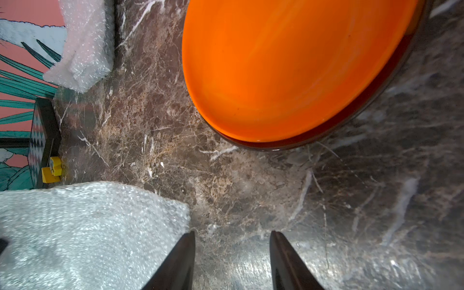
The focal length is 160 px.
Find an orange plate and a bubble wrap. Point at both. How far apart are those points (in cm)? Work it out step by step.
Orange plate: at (281, 61), depth ≈ 11.9 cm
Bubble wrap: at (84, 64), depth ≈ 24.9 cm
Difference across the image ≈ 26.6 cm
Depth difference = 24.9 − 11.9 = 13.0 cm
Total distance = √(difference across the image² + depth difference²) = √(26.6² + 13.0²) = 29.6 cm
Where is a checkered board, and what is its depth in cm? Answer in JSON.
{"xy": [46, 138], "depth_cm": 43.3}
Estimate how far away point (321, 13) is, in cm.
10.5
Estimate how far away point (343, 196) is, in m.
0.11
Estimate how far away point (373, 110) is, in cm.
10.1
